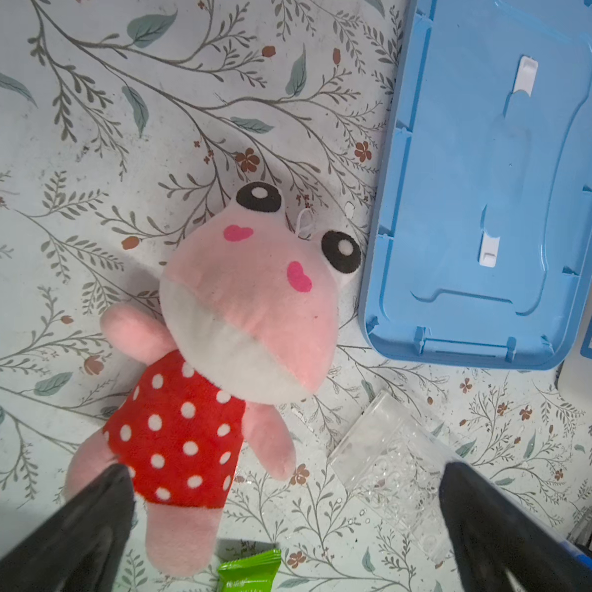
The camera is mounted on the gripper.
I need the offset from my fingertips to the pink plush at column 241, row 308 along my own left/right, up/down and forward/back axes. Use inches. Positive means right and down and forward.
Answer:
-0.9, -0.4, 3.1
